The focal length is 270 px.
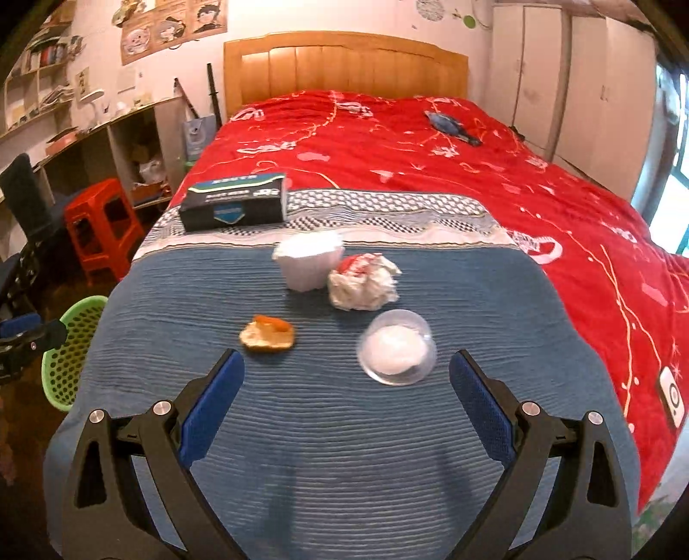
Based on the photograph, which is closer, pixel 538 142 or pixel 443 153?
pixel 443 153

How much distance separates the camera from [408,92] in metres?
1.50

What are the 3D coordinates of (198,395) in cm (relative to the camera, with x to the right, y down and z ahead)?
(-5.0, 4.0, 7.3)

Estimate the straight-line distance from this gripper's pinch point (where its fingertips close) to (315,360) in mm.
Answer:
96

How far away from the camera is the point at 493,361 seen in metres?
0.21

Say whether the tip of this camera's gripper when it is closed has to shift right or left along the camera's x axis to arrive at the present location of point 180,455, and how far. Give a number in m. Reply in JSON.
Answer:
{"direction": "left", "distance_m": 0.046}

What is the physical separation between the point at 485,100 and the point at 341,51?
4.210ft

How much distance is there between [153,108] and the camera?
90.4cm

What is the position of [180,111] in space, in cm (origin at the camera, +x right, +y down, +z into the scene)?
(-110.0, -110.1, 123.6)

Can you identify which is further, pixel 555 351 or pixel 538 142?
pixel 538 142

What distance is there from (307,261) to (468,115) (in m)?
1.44

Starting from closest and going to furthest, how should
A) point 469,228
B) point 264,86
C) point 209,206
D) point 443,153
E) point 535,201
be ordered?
point 209,206 → point 469,228 → point 535,201 → point 443,153 → point 264,86

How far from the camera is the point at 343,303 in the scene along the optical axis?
0.23m

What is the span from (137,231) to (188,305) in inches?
51.20

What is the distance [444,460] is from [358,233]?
29.5 cm

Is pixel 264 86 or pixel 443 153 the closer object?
pixel 443 153

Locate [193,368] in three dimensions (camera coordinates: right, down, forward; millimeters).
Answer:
(-132, 78, 192)

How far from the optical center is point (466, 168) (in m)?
0.66

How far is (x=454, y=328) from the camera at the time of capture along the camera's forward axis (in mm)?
243

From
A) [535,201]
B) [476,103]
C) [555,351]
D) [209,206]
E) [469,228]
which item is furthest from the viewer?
[476,103]

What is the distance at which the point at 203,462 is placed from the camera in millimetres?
134

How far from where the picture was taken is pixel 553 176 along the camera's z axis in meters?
0.77

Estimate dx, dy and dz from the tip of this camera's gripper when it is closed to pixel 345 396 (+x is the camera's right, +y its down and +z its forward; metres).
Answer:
(-0.002, 0.055, 0.061)

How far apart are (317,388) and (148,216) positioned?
5.821ft

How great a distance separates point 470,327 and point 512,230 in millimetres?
279

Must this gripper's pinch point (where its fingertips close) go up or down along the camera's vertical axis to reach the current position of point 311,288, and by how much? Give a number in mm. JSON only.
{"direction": "up", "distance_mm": 26}

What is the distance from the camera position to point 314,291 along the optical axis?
27.3 centimetres
